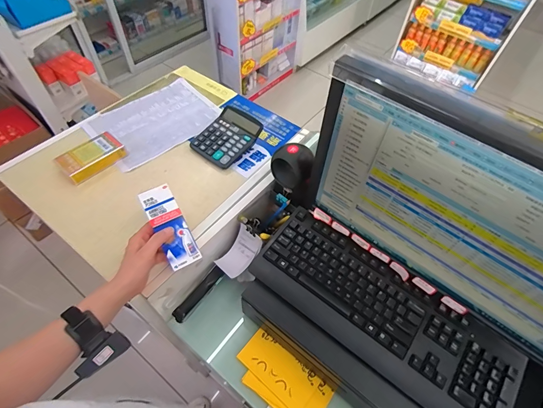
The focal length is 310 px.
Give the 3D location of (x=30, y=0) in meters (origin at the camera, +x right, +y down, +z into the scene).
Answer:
(-0.853, -0.720, 1.101)

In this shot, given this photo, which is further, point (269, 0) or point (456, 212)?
point (269, 0)

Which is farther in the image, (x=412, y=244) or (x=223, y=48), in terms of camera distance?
(x=223, y=48)

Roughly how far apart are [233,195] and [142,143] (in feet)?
0.83

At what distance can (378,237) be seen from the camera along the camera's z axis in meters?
0.52

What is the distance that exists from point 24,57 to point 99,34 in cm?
142.0

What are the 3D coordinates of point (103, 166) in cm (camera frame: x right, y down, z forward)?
(-36.0, -7.9, 66.2)

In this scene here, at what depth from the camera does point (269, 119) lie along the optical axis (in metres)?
0.79

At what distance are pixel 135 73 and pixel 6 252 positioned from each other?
152.6cm

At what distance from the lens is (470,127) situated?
31.5 centimetres

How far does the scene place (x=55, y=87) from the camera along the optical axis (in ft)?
4.37

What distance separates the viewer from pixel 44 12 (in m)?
1.11

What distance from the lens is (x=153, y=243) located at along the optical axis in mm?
486

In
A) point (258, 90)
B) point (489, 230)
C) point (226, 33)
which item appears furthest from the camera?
point (258, 90)

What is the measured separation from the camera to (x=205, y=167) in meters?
0.69

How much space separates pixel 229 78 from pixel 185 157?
151.5 cm

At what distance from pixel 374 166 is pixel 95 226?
528 mm

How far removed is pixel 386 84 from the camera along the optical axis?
34.6 cm

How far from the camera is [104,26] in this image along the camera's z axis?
2346 millimetres

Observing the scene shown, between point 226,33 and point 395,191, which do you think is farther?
point 226,33

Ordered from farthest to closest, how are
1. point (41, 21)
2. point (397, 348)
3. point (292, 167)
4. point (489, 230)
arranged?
point (41, 21) > point (292, 167) > point (397, 348) > point (489, 230)

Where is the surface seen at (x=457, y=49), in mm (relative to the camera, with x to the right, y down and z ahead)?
(1225, -1013, 2001)

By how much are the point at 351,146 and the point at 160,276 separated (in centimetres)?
38.4
